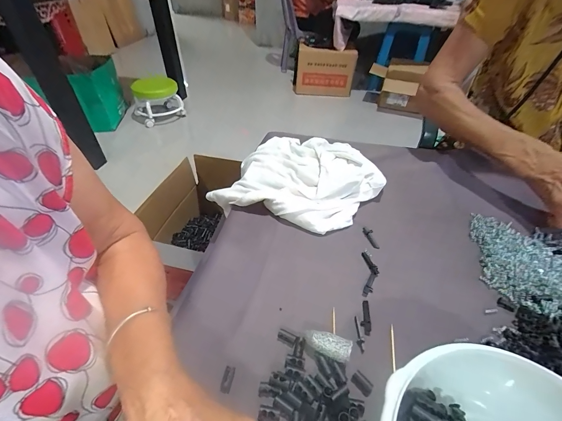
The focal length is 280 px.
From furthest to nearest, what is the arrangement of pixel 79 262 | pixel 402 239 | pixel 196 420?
pixel 402 239 → pixel 79 262 → pixel 196 420

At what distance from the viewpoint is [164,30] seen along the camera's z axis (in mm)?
1596

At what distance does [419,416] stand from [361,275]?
0.481 feet

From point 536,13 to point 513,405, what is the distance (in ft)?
1.61

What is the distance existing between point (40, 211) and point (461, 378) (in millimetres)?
347

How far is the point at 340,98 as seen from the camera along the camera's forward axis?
204.1cm

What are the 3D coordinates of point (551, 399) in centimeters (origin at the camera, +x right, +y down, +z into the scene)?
(19.0, 13.3, 19.7)

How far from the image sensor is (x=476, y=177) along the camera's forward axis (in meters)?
0.48

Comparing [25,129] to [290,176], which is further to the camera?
[290,176]

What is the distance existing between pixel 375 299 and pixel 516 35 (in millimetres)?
453

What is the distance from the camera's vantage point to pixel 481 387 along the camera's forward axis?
0.740 feet

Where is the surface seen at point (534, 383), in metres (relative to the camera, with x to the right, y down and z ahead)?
(0.181, 0.124, 0.200)

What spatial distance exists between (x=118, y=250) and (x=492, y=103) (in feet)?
2.08

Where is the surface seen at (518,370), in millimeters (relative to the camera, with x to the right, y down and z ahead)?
(173, 116, 203)

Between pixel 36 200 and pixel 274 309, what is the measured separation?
0.23 metres

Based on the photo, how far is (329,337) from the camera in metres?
0.27

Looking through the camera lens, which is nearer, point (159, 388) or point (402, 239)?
point (159, 388)

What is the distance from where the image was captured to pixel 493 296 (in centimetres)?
31.9

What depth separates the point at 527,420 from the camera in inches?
8.39

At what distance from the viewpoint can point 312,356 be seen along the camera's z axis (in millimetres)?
272

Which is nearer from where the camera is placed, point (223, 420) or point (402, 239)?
point (223, 420)

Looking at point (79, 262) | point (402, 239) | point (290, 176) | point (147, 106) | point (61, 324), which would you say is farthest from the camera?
point (147, 106)

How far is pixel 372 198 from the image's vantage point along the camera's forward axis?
437 millimetres
